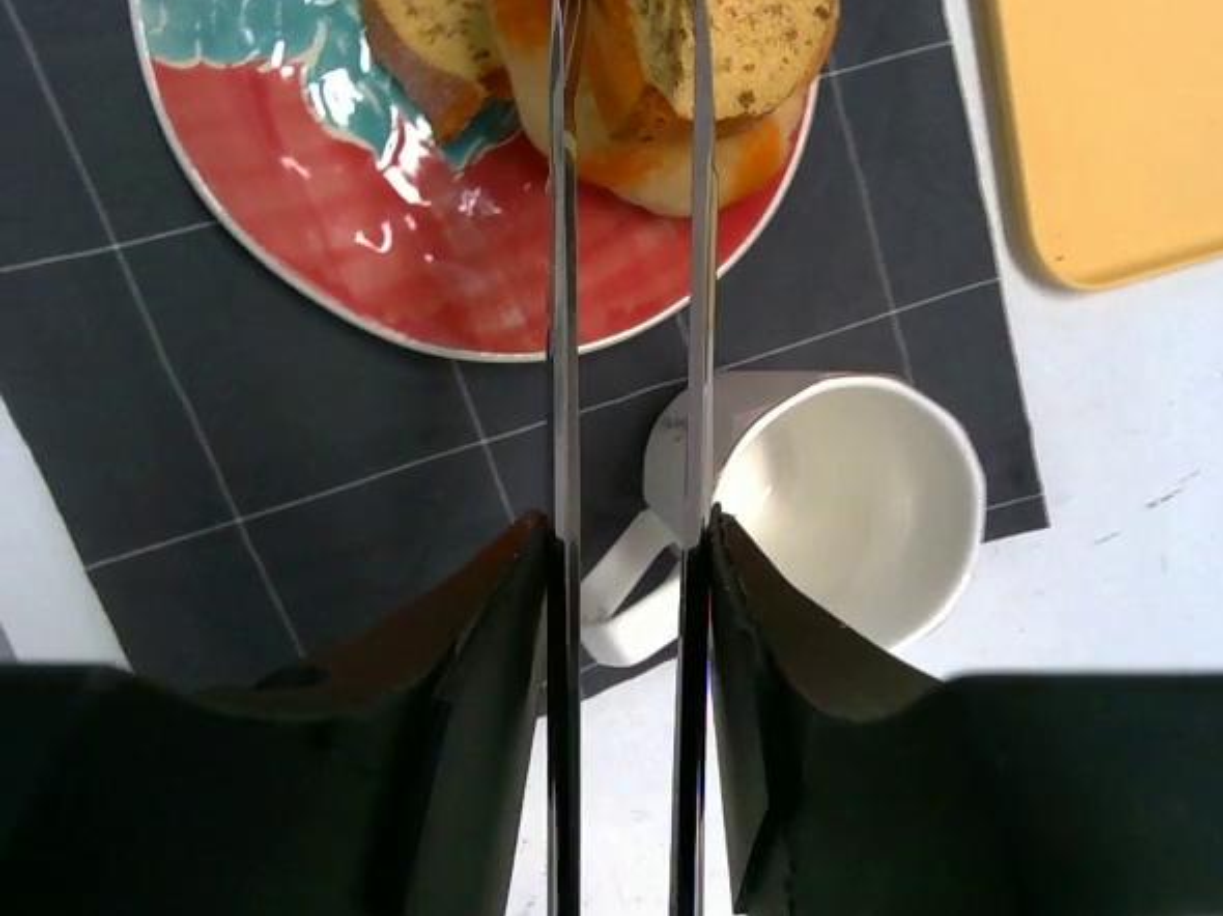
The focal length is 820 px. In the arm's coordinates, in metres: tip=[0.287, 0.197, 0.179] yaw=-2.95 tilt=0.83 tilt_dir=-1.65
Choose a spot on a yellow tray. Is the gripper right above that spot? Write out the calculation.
Yellow tray: at (1157, 54)
Spot straight below the gripper: (527, 443)
Gap right in the image ≈ 0.275 m
Gap up in the image ≈ 0.168 m
Image right, in the arm's axes = (cos(yaw), sin(yaw)) = (cos(-2.95), sin(-2.95)) = (-0.982, -0.190)
Image up, in the arm's axes = (-sin(yaw), cos(yaw)) = (0.190, -0.982)
Move = gap right × image right + gap up × image up = 0.275 × (-0.982, -0.190) + 0.168 × (0.190, -0.982) = (-0.238, -0.217) m
Target = tip + move = (0.287, 0.197) + (-0.238, -0.217) = (0.049, -0.020) m
Distance to move = √((-0.238)² + (-0.217)²) = 0.322 m
Lined up (within 0.02 m)? 0.322 ≥ 0.02, so no
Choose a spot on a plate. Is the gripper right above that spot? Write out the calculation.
Plate: at (417, 237)
Spot straight below the gripper: (527, 443)
Gap right in the image ≈ -0.038 m
Gap up in the image ≈ 0.072 m
Image right, in the arm's axes = (cos(yaw), sin(yaw)) = (cos(-2.95), sin(-2.95)) = (-0.982, -0.190)
Image up, in the arm's axes = (-sin(yaw), cos(yaw)) = (0.190, -0.982)
Move = gap right × image right + gap up × image up = -0.038 × (-0.982, -0.190) + 0.072 × (0.190, -0.982) = (0.051, -0.063) m
Target = tip + move = (0.287, 0.197) + (0.051, -0.063) = (0.338, 0.134) m
Distance to move = √(0.051² + (-0.063)²) = 0.081 m
Lined up (within 0.02 m)? 0.081 ≥ 0.02, so no
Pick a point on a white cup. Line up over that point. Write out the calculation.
White cup: at (844, 471)
Spot straight below the gripper: (527, 443)
Gap right in the image ≈ 0.099 m
Gap up in the image ≈ -0.005 m
Image right, in the arm's axes = (cos(yaw), sin(yaw)) = (cos(-2.95), sin(-2.95)) = (-0.982, -0.190)
Image up, in the arm's axes = (-sin(yaw), cos(yaw)) = (0.190, -0.982)
Move = gap right × image right + gap up × image up = 0.099 × (-0.982, -0.190) + (-0.005) × (0.190, -0.982) = (-0.098, -0.014) m
Target = tip + move = (0.287, 0.197) + (-0.098, -0.014) = (0.189, 0.183) m
Distance to move = √((-0.098)² + (-0.014)²) = 0.099 m
Lined up already (within 0.02 m)? 0.099 ≥ 0.02, so no
